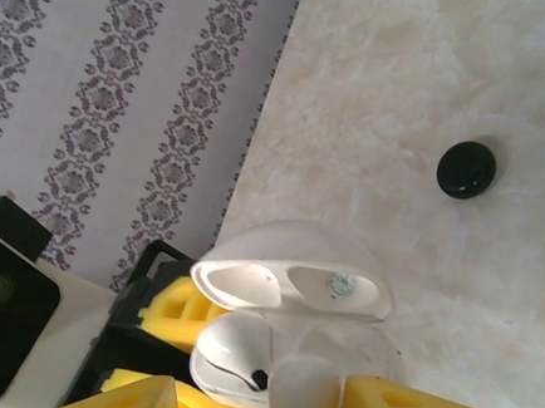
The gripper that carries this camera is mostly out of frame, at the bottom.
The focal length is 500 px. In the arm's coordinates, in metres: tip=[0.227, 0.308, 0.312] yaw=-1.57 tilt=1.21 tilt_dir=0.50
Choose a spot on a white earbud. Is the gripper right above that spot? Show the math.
White earbud: at (235, 343)
Going straight down, the gripper lands at: (279, 402)
Gap right in the picture ~ -0.011 m
Gap up in the picture ~ 0.013 m
Picture right, in the arm's axes = (cos(yaw), sin(yaw)) = (cos(-1.57), sin(-1.57)) = (0.001, -1.000)
Picture up, in the arm's axes = (-sin(yaw), cos(yaw)) = (1.000, 0.001)
Move = gap right * picture right + gap up * picture up = -0.011 * (0.001, -1.000) + 0.013 * (1.000, 0.001) = (0.013, 0.011) m
Goal = tip + move = (0.227, 0.308) + (0.013, 0.011) = (0.240, 0.319) m
Length of the move = sqrt(0.013**2 + 0.011**2) = 0.017 m
Lined up (within 0.02 m)? 0.017 < 0.02, so yes
